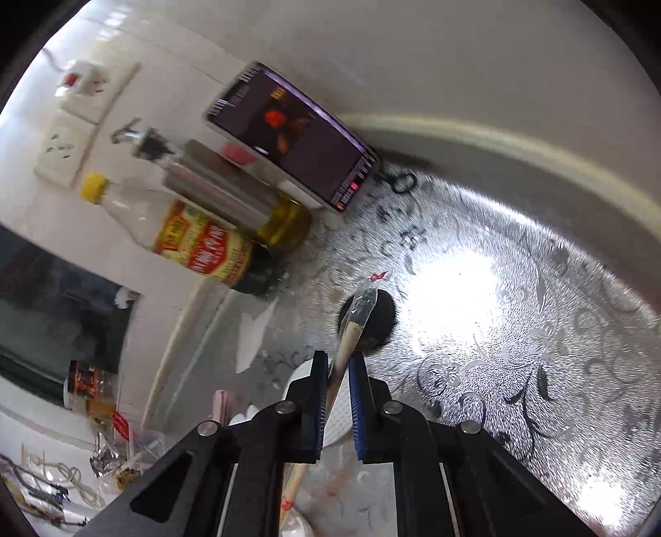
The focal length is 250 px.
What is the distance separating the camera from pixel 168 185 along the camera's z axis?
0.197 m

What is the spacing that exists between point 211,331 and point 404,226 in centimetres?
32.0

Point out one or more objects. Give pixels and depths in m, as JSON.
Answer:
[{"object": "patterned worktop", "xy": [516, 330], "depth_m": 0.113}]

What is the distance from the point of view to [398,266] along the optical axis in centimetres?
18.3

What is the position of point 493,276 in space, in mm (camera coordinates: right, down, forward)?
(97, -8, 133)

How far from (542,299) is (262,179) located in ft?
0.869

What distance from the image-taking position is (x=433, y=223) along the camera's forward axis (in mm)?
175

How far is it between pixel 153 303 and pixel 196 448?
13.73 inches

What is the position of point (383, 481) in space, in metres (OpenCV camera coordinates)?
(0.032, 0.123, 0.128)

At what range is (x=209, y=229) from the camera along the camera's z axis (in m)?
0.235

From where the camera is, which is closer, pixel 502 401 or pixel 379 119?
pixel 502 401

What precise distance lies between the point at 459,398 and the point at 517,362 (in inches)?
1.53

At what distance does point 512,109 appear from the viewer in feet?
0.255

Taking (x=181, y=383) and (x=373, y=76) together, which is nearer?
(x=373, y=76)

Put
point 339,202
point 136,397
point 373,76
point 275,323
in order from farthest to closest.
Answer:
1. point 136,397
2. point 275,323
3. point 339,202
4. point 373,76

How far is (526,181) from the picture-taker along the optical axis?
104 millimetres

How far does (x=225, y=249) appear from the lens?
0.820 feet

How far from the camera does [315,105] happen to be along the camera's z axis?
182mm
